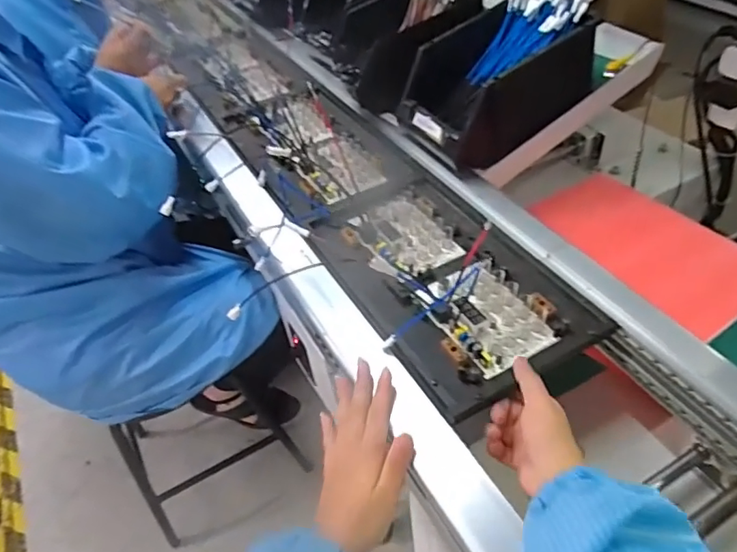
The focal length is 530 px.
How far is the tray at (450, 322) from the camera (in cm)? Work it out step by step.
Edges: (341, 201), (570, 387)
Actual size ≈ 32.6 cm
Size in pixels = √((570 − 341)² + (387 − 201)²) = 295 px
Distance from the camera = focal length × actual size / size in pixels = 530 × 32.6 / 295 = 58.6 cm
